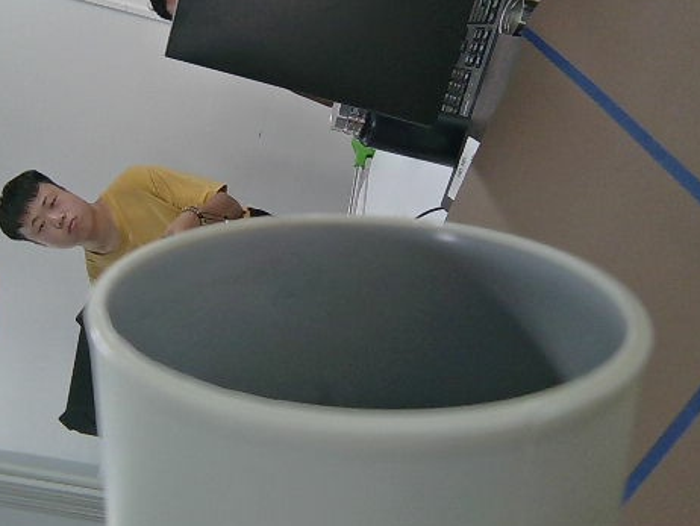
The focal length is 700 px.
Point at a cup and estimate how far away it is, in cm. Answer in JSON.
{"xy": [331, 391], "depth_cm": 14.6}
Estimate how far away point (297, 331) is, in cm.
14.5
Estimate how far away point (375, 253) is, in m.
0.145
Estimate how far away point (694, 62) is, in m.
0.454
